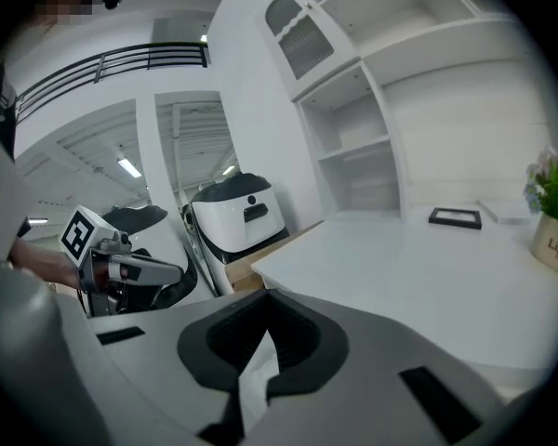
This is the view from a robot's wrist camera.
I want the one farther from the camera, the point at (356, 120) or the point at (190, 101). point at (190, 101)
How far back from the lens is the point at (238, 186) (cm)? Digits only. 74.6
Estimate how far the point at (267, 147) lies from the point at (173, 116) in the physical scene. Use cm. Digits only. 179.1
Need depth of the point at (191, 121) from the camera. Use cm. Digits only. 192.1
